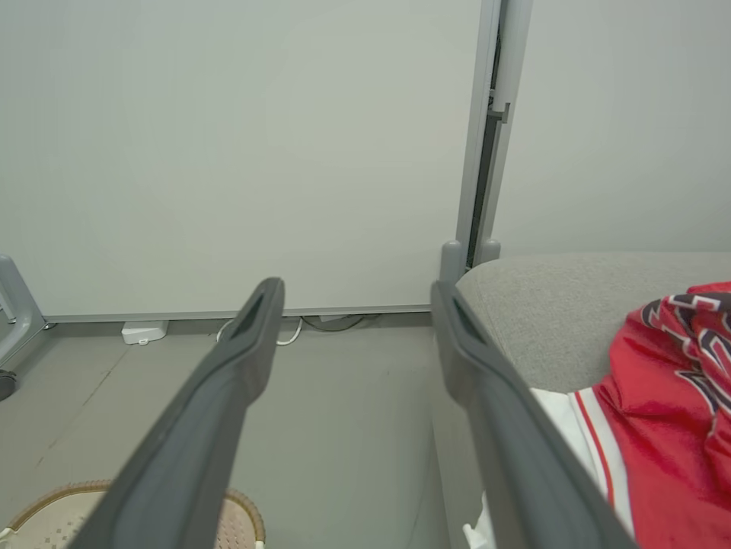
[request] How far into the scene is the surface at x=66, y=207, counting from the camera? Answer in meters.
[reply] 0.700 m.
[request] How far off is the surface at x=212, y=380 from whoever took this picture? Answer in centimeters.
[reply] 7.3 cm.
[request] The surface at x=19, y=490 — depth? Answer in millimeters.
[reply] 564 mm.
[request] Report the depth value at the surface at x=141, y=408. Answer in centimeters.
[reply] 70.8 cm.
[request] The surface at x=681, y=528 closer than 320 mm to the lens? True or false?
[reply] True.
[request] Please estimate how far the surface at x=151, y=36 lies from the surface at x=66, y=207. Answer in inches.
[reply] 14.8 in.
